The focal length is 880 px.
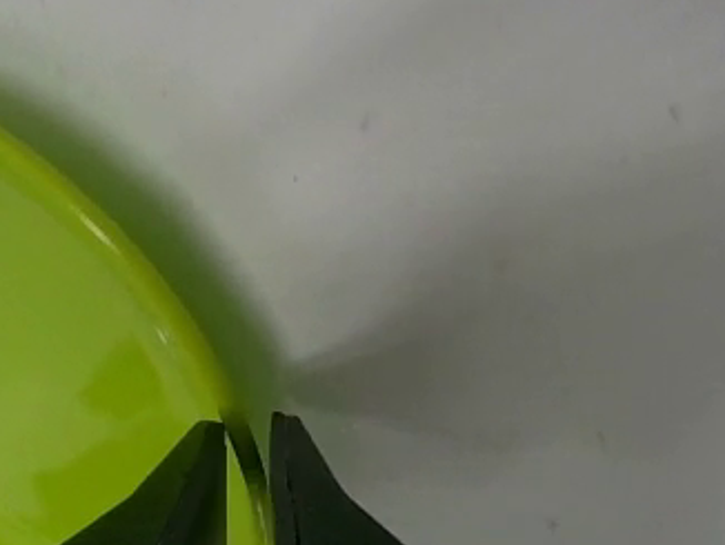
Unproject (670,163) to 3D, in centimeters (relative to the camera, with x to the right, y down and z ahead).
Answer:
(3.7, -1.3, 11.0)

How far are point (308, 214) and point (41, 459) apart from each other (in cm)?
8.9

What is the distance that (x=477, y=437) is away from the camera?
14.2 centimetres

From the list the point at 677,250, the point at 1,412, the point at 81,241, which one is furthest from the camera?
the point at 1,412

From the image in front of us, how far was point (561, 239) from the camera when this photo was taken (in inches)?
4.74

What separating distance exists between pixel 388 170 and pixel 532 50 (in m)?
0.026

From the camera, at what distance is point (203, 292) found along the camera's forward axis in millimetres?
152

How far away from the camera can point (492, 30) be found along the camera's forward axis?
0.364 ft

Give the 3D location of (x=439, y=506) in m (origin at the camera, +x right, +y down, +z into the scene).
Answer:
(0.013, 0.041, 0.153)

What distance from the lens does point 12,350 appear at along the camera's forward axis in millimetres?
167

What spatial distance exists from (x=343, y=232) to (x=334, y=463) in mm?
48

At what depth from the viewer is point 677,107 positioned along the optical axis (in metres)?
0.107

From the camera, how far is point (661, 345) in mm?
122

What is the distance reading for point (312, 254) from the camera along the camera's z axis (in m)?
0.139

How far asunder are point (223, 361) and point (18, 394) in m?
0.048

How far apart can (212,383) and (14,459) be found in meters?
0.069

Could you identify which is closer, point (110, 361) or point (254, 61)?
point (254, 61)

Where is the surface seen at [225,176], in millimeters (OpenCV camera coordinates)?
(-22, -15, 139)

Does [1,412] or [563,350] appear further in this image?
[1,412]

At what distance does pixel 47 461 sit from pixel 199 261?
64 mm

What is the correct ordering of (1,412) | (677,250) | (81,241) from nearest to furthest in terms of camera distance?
(677,250) → (81,241) → (1,412)

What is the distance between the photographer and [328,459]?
0.159 metres
